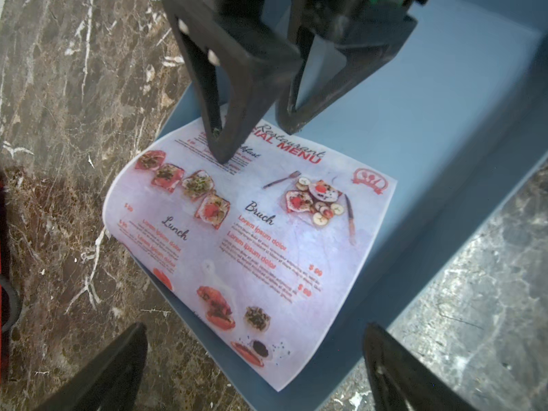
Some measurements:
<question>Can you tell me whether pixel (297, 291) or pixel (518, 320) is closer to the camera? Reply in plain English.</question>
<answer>Pixel (297, 291) is closest.</answer>
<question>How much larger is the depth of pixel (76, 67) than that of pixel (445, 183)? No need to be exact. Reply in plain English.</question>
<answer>10 centimeters.</answer>
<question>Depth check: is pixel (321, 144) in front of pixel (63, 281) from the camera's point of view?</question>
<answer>Yes</answer>
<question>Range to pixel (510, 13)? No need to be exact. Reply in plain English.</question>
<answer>Close to 14 centimeters.</answer>
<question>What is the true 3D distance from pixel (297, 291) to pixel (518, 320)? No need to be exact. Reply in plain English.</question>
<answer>~13 centimeters</answer>
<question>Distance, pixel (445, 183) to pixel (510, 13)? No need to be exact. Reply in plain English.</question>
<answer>I get 10 centimeters.</answer>
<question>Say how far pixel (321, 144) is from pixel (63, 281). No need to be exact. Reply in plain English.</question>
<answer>About 30 centimeters apart.</answer>
